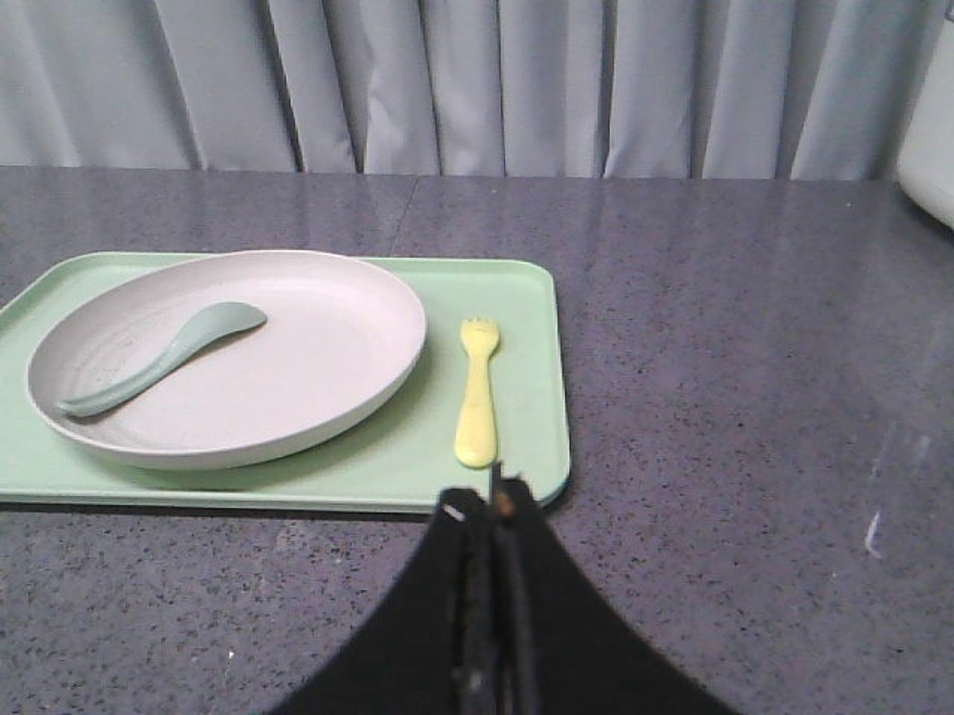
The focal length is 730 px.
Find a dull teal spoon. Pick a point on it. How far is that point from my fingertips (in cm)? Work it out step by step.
Where the fingertips would meet: pixel (491, 541), depth ≈ 11.7 cm
Dull teal spoon: pixel (166, 359), depth ≈ 44.4 cm
Forward = object depth - fingertip depth = 44.4 - 11.7 = 32.7 cm
Right of the fingertips ≈ -18.7 cm
Down from the fingertips ≈ -2.0 cm
Distance = √(forward² + right² + down²) = √(32.7² + (-18.7)² + (-2.0)²) = 37.7 cm
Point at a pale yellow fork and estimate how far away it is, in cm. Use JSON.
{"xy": [477, 393], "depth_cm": 42.6}
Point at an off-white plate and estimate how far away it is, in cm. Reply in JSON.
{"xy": [225, 350], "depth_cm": 46.3}
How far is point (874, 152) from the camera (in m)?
0.733
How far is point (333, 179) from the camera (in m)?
0.750
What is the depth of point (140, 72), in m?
0.740
